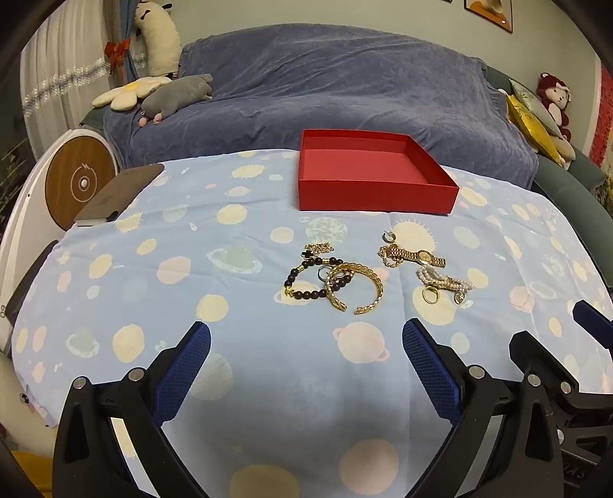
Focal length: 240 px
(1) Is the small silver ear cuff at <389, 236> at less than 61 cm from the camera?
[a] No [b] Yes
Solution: b
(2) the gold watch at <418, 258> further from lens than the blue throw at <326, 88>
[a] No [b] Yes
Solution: a
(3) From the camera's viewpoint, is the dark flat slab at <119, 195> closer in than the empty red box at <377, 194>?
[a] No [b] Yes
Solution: a
